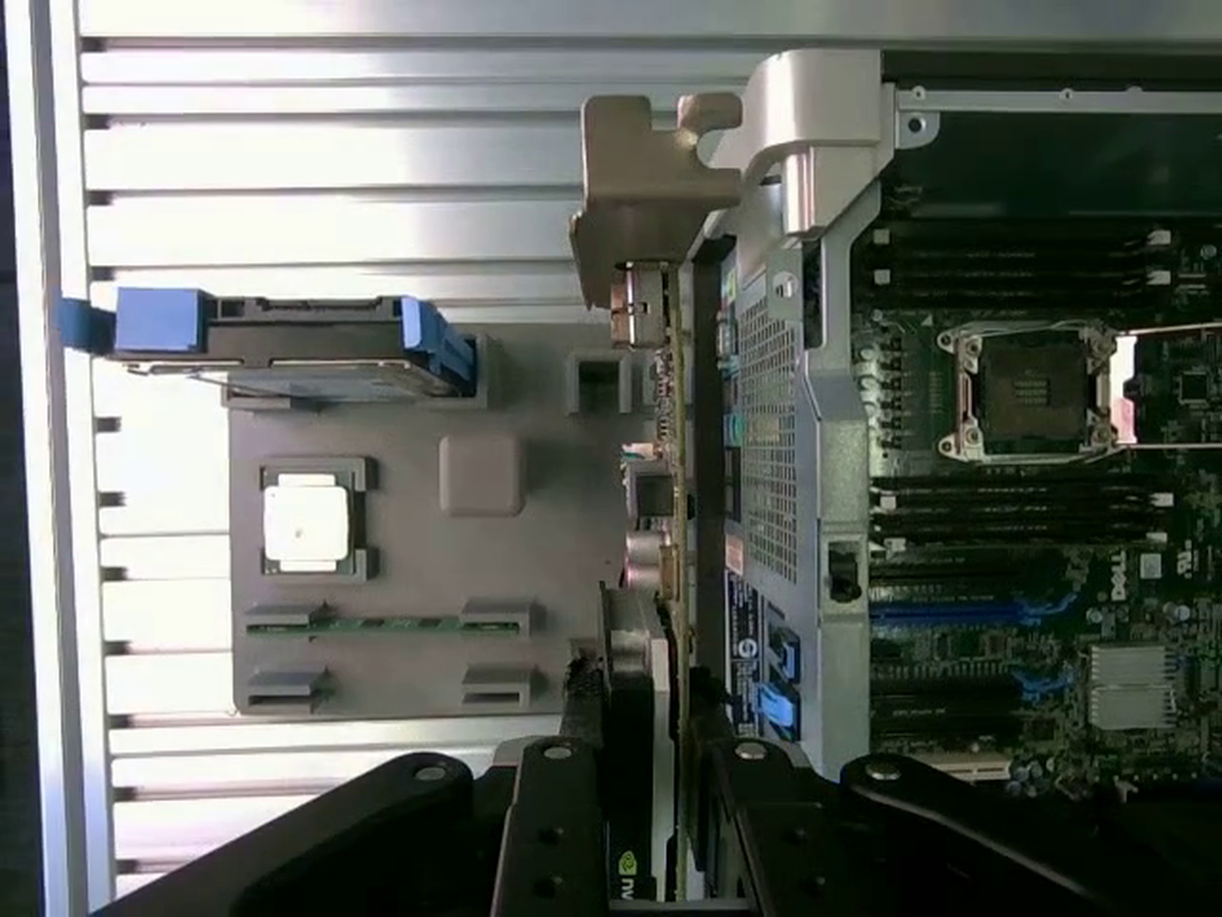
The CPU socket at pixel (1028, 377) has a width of 81 millimeters.
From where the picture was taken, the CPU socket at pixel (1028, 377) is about 396 millimeters away.
